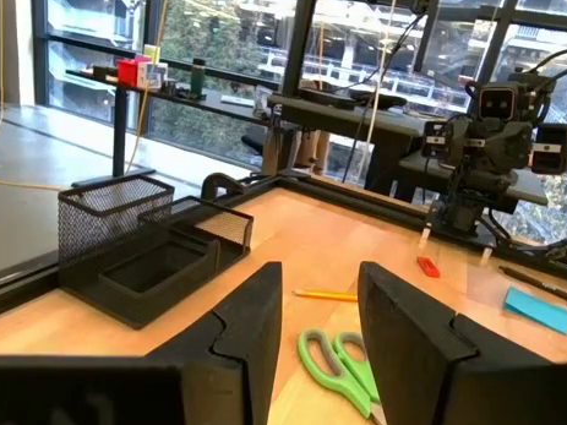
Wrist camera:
Measured from the fingertips, the green scissors is 26.2 centimeters away.
